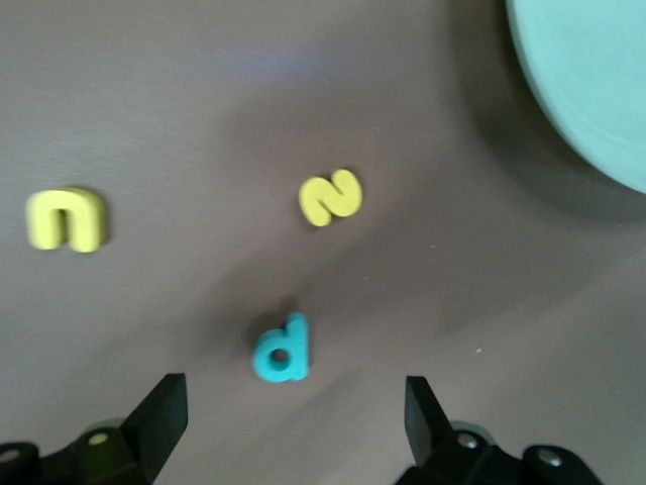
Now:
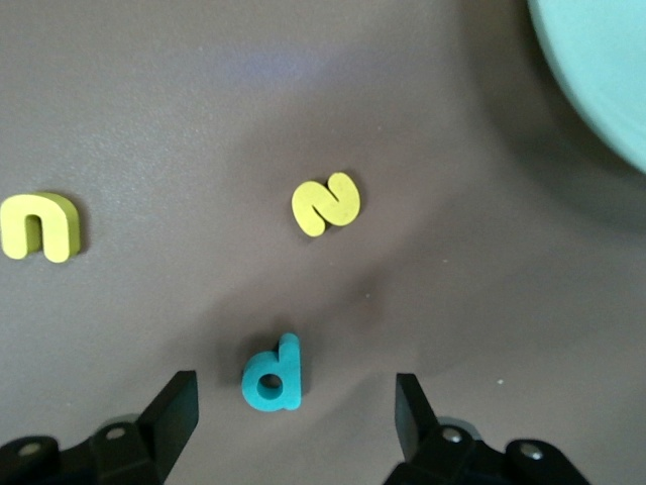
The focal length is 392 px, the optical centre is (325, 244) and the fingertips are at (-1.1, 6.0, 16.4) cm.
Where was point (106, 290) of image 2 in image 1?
[128, 276]
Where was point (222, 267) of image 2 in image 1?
[236, 254]
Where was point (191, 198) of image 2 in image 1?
[206, 192]
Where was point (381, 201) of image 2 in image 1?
[378, 194]
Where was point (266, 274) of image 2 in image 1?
[276, 259]
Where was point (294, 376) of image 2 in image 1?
[300, 350]
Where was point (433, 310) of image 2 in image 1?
[423, 290]
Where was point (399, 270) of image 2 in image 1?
[394, 255]
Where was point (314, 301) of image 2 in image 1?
[319, 283]
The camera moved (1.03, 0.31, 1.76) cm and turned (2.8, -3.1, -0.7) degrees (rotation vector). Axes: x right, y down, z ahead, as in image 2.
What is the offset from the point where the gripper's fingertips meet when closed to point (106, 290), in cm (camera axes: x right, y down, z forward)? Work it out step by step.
Match in image 1: (128, 276)
Lens distortion: small
With the camera's turn undone = (128, 276) rotated by (-2.8, 3.1, 0.7) degrees = (153, 292)
Shift in x = 153 - 106 = 47 px
Pixels from centre = 153 - 325 = -172 px
Depth = (focal length · move right - pixels from centre · move ahead) / shift = (392 · 1.03 - (-172) · 1.76) / 47 = (403.76 - (-302.72)) / 47 = 706.48 / 47 = 15.0 cm
Right of the camera = (x - centre x) · depth / focal length = (106 - 325) · 15.0 / 392 = -8.4 cm
Down from the camera = (y - centre y) · depth / focal length = (290 - 244) · 15.0 / 392 = 1.8 cm
From the fingertips = (right, down, depth) - fingertips = (-8.4, 1.8, 15.0) - (-1.1, 6.0, 16.4) = (-7.3, -4.2, -1.4) cm
Between the fingers? no
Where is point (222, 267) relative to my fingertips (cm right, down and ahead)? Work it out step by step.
Match in image 1: (236, 254)
Lens distortion: small
With the camera's turn undone = (236, 254) rotated by (-2.8, 3.1, 0.7) degrees = (258, 272)
Shift in x = 258 - 222 = 36 px
Pixels from centre = 258 - 325 = -67 px
Depth = (focal length · move right - pixels from centre · move ahead) / shift = (392 · 1.03 - (-67) · 1.76) / 36 = (403.76 - (-117.92)) / 36 = 521.68 / 36 = 14.5 cm
Right of the camera = (x - centre x) · depth / focal length = (222 - 325) · 14.5 / 392 = -3.8 cm
Down from the camera = (y - centre y) · depth / focal length = (267 - 244) · 14.5 / 392 = 0.9 cm
From the fingertips = (right, down, depth) - fingertips = (-3.8, 0.9, 14.5) - (-1.1, 6.0, 16.4) = (-2.7, -5.1, -1.9) cm
Between the fingers? no
